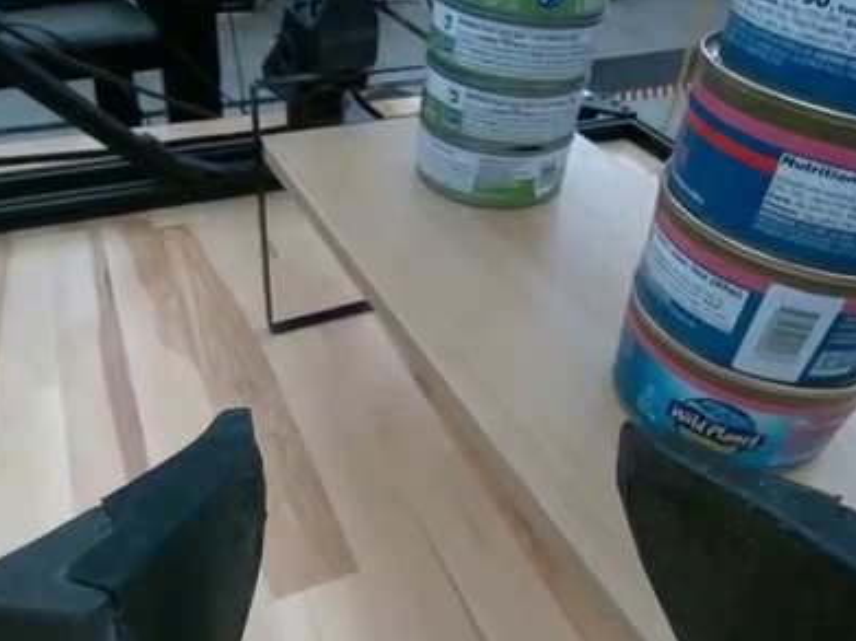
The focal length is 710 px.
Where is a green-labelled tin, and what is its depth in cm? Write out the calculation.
Pixel: (478, 176)
Endpoints: (416, 162), (562, 176)
Size in the image = √((562 − 416)² + (176 − 162)²) = 147 px
Physical size ≈ 7.8 cm
Depth = focal length × physical size / size in the image = 710 × 7.8 / 147 = 37.7 cm
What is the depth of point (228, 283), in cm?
55.8
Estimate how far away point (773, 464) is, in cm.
23.4
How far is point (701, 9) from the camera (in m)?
4.51
